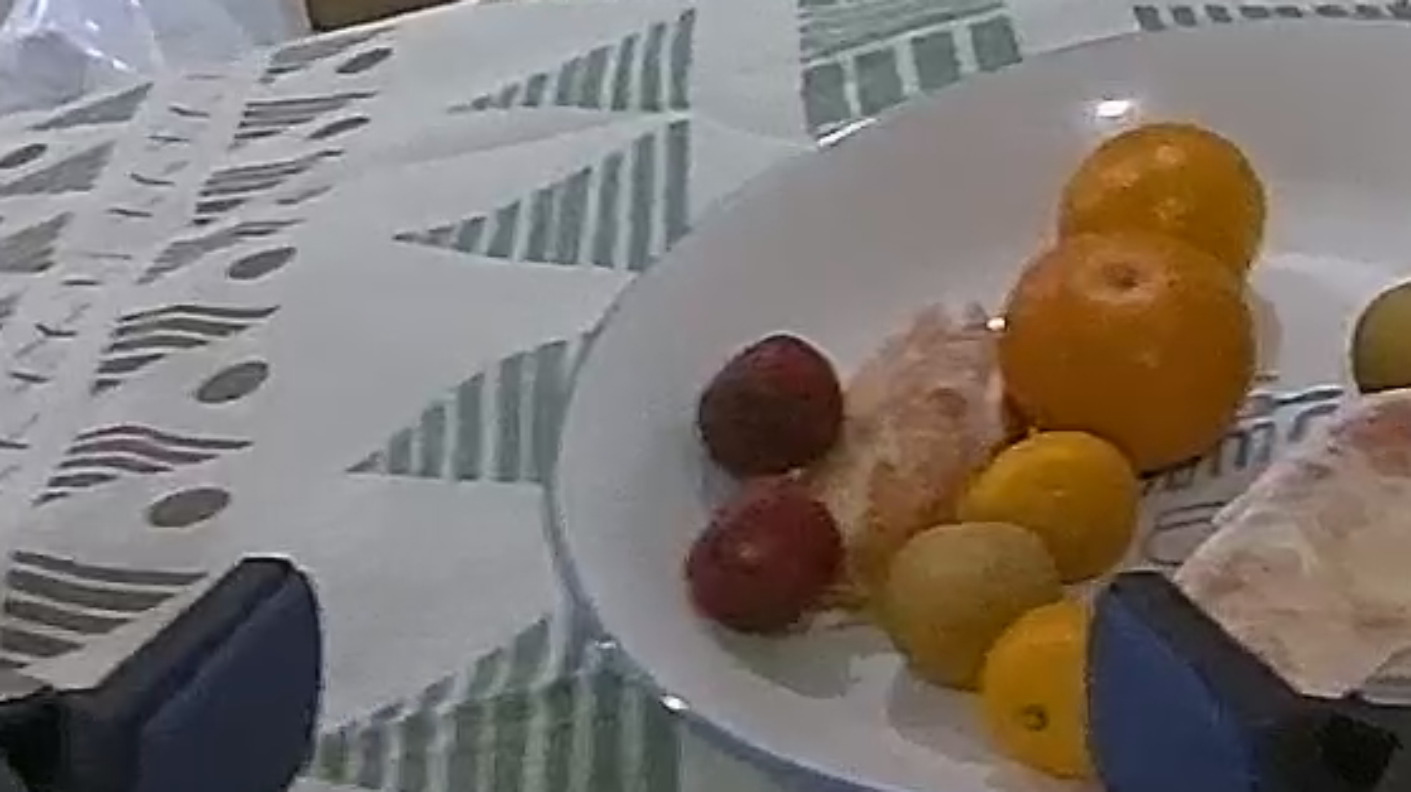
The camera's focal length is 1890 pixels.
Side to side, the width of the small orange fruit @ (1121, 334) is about 4.1 centimeters.
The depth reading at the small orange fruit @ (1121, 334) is 29.1 centimeters.
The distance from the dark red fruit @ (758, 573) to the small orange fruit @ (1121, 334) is 6.9 centimeters.
